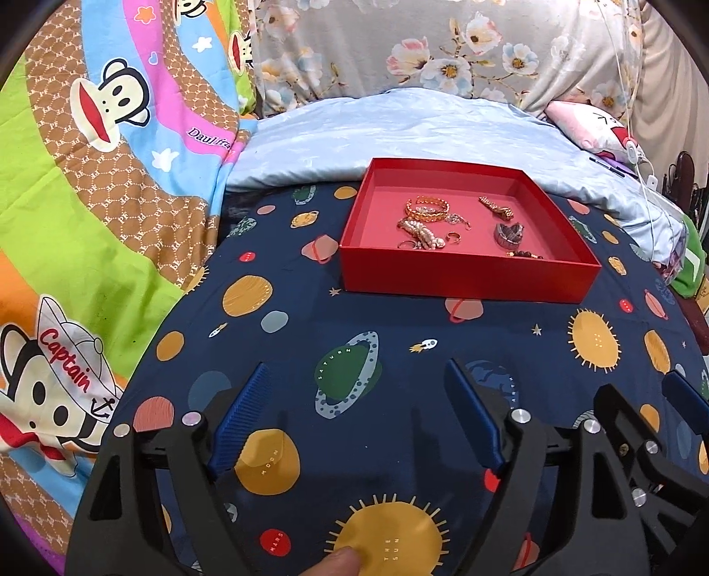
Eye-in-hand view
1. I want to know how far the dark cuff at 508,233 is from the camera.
approx. 0.279 metres
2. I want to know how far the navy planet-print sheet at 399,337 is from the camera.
approx. 0.208 metres
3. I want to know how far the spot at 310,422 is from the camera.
approx. 0.163 metres
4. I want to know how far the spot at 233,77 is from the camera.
approx. 0.580 metres
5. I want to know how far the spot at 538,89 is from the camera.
approx. 0.719 metres
